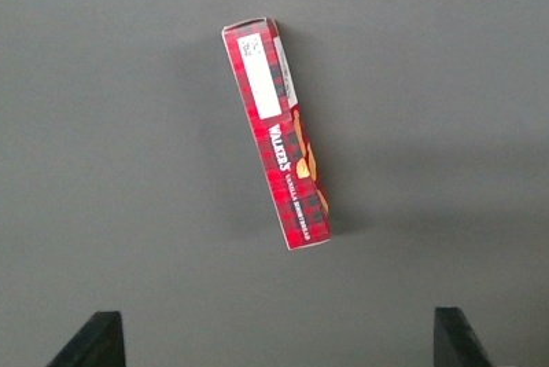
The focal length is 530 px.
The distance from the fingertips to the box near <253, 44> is three hundred thirty-one millimetres.
